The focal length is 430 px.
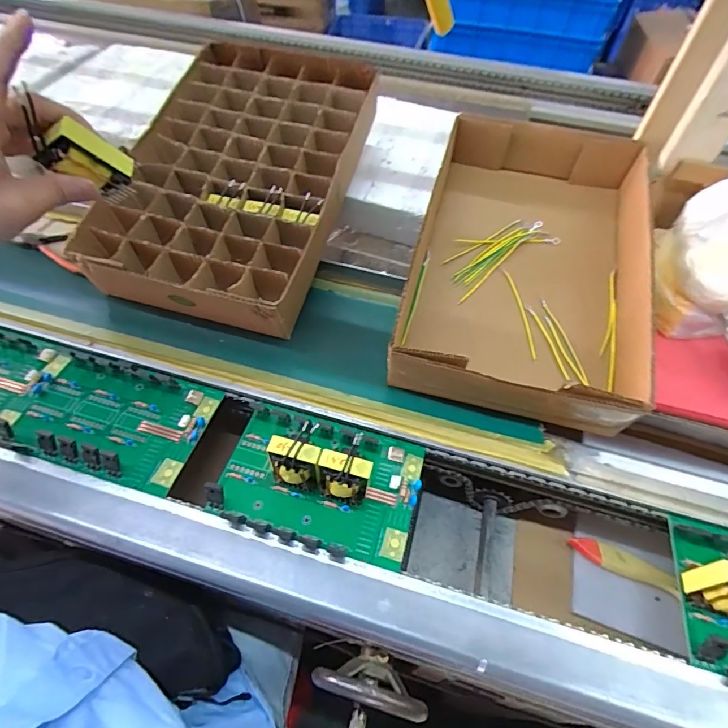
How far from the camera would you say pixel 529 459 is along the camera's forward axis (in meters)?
0.42

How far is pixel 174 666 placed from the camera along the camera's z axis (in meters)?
0.41

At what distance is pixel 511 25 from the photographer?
1622 mm

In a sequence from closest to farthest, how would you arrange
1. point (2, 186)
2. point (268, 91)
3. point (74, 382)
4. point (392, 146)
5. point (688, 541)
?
point (2, 186) → point (688, 541) → point (74, 382) → point (268, 91) → point (392, 146)

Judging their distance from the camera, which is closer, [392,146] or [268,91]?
[268,91]

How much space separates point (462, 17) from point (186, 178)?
5.169 feet

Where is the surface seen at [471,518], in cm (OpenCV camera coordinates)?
(12.4, 17.8, 49.8)

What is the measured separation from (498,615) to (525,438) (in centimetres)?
16.5

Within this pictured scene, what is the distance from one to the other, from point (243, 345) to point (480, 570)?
0.35m

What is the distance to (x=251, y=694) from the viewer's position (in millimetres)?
430

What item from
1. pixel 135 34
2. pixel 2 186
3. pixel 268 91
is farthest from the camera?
pixel 135 34

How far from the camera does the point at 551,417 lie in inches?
17.01

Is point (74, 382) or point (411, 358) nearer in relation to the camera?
point (411, 358)

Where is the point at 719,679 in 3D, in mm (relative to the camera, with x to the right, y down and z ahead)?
(267, 237, 324)

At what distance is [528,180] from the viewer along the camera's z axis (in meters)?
0.60

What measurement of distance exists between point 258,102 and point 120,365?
0.39 meters

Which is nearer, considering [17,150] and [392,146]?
[17,150]

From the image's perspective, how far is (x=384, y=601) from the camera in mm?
335

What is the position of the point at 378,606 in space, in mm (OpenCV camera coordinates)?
(12, 188, 334)

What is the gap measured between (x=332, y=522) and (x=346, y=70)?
22.40 inches

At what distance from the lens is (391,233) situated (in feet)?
2.06

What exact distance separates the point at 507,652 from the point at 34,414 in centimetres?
48.6

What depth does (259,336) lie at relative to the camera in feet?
1.65
